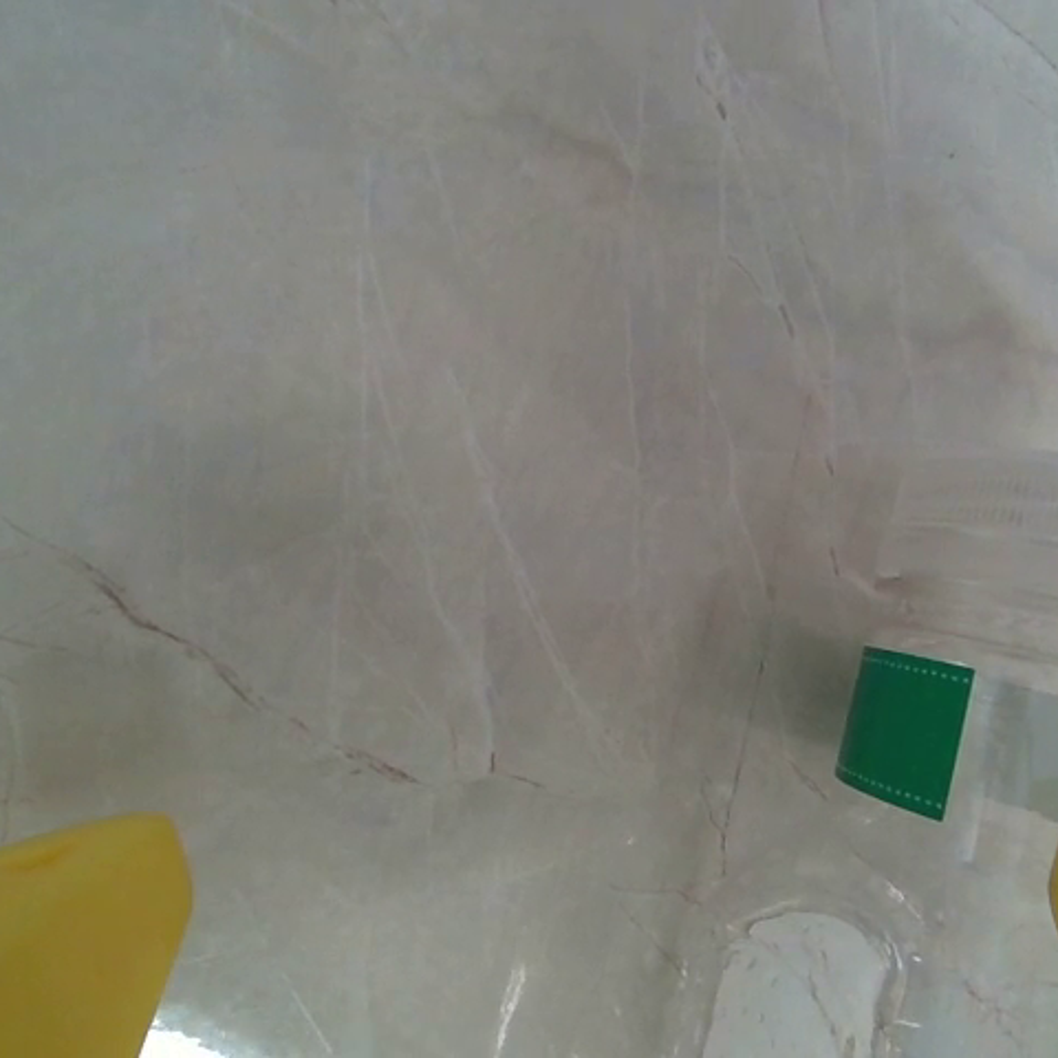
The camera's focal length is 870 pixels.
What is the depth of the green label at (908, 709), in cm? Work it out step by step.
Real size ≈ 1.9 cm
Opposite edges: (888, 802), (920, 658)
Size in pixels = √((920 - 888)² + (802 - 658)²) = 148 px
Distance from the camera = focal length × real size / size in pixels = 870 × 1.9 / 148 = 11.2 cm
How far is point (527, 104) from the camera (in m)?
0.118
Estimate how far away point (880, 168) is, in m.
0.138
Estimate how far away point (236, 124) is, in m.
0.105
